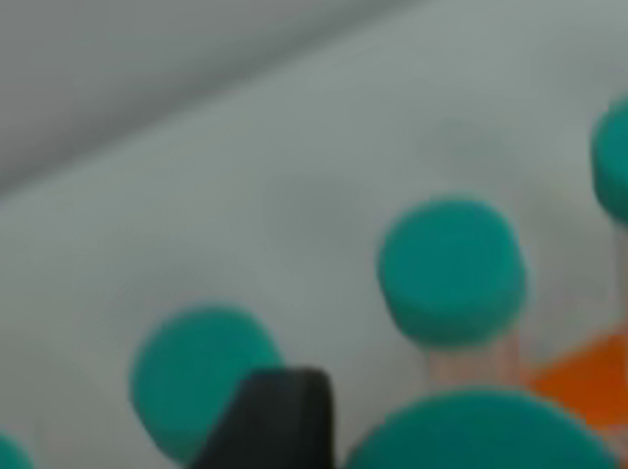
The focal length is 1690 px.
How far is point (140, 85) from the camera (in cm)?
42.8
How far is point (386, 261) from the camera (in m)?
0.231
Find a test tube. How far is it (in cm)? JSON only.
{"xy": [450, 269], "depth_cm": 22.8}
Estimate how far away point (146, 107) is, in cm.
43.4
